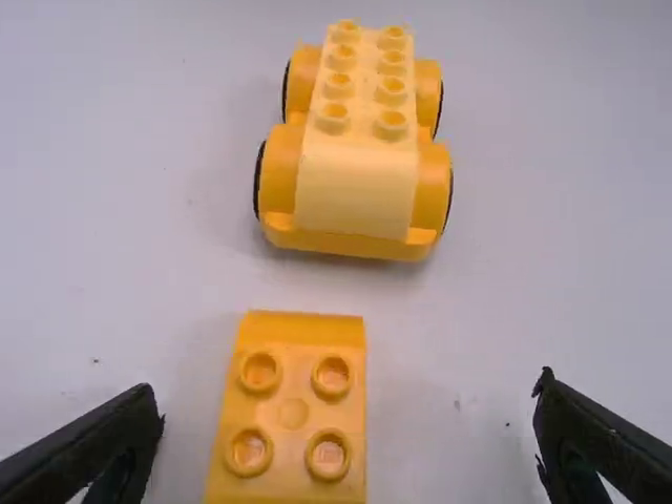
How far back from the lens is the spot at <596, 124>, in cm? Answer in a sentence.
From the viewpoint of this photo, the spot at <596, 124> is 19.7cm away.
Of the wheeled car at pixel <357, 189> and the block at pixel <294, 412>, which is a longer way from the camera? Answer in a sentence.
Comparing the wheeled car at pixel <357, 189> with the block at pixel <294, 412>, the object at greater depth is the wheeled car.
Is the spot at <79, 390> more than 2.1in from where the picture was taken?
Yep
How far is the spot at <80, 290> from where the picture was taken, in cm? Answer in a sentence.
From the lens, the spot at <80, 290> is about 12.6cm away.
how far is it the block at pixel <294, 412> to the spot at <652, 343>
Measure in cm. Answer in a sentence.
The estimated distance from the spot at <652, 343> to the block at pixel <294, 412> is 11.8cm.
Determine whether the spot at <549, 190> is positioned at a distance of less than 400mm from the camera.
Yep
